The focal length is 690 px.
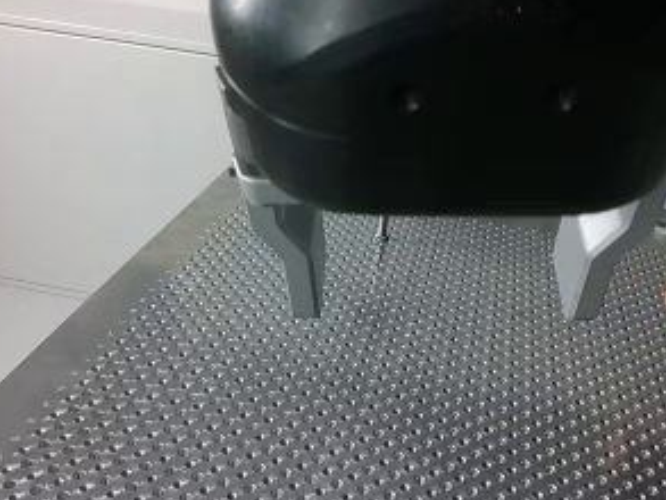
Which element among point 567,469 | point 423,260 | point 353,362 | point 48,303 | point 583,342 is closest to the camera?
point 567,469

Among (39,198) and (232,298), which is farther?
(39,198)

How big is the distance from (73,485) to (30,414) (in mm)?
88

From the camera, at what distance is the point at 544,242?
88.5 centimetres

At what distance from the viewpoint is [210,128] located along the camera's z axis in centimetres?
157.6

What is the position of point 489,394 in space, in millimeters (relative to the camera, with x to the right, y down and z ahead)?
(141, 131, 612)

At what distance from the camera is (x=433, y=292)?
0.76m

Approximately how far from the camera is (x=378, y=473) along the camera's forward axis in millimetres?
525

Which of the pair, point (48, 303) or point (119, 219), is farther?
point (48, 303)

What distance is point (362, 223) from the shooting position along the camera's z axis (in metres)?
0.89

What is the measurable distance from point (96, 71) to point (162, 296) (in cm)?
103.0

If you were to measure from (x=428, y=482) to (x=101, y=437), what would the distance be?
25.3 centimetres

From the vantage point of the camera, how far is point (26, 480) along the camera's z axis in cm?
50.5

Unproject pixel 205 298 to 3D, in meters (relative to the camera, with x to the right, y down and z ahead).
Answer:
(-0.129, 0.050, 0.718)

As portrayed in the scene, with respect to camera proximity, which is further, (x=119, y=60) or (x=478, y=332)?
(x=119, y=60)

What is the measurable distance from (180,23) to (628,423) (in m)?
1.35

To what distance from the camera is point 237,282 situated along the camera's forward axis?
74.8cm

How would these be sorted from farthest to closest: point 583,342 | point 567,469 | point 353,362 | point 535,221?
point 535,221, point 583,342, point 353,362, point 567,469

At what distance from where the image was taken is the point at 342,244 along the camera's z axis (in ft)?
2.75

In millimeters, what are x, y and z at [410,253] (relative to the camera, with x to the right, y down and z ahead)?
(94, 4, 832)

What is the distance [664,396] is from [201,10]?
4.615 ft

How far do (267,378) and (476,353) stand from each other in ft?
0.67

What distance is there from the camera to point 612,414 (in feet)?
1.96
